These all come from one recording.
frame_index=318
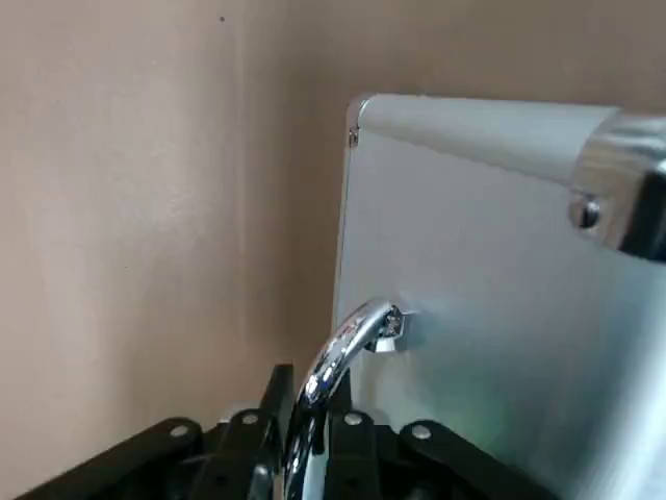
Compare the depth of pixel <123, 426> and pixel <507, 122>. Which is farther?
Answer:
pixel <123, 426>
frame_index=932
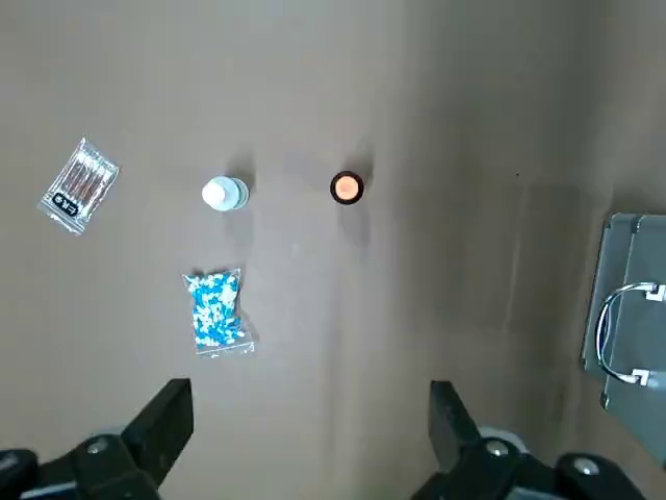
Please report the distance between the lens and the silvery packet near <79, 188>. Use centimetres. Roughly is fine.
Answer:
61 cm
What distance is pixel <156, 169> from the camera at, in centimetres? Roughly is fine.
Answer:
60 cm
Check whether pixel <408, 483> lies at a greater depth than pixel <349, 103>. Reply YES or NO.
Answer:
YES
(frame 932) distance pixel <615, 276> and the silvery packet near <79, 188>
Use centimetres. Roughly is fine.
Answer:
79 cm
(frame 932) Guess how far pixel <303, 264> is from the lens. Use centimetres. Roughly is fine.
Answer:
62 cm
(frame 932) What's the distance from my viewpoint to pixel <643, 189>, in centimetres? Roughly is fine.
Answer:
59 cm
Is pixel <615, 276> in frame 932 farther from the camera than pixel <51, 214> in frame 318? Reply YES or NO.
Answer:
YES
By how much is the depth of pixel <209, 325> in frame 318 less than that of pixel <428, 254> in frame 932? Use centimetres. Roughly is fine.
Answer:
22 cm
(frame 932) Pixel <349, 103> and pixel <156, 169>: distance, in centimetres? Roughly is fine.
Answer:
30 cm
